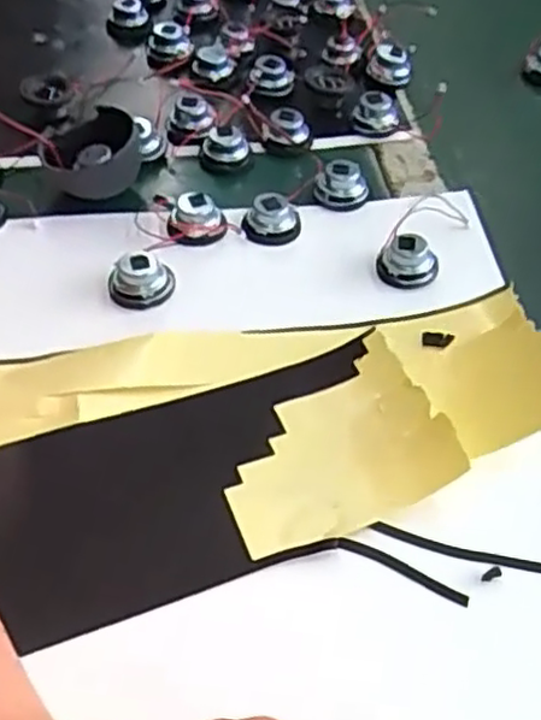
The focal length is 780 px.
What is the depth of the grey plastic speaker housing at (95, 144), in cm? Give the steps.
Edge pixels: (42, 157), (141, 157)
Real size ≈ 6.2 cm
Size in pixels = 141 − 42 = 99 px
Distance from the camera = focal length × real size / size in pixels = 780 × 6.2 / 99 = 48.8 cm
